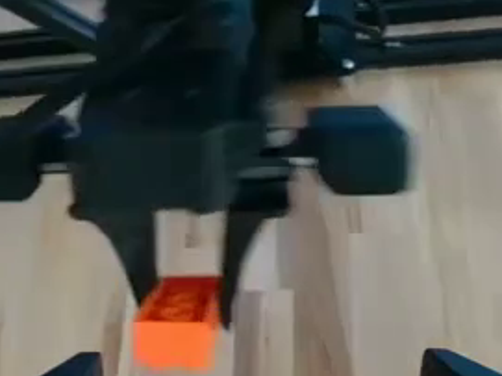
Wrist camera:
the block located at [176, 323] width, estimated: 3.7 cm
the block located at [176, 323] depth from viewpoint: 26.9 cm
